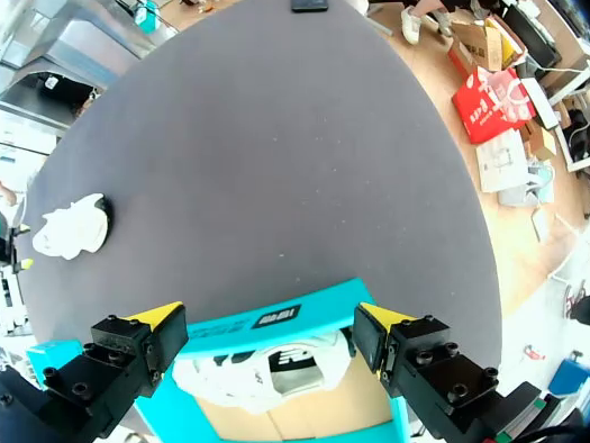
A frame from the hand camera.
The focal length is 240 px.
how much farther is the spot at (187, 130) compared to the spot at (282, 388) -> Around 12 cm.
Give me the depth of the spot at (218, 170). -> Around 36 cm.
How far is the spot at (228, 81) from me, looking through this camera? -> Around 37 cm.
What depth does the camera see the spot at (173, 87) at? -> Around 39 cm.
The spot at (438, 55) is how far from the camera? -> Around 100 cm.
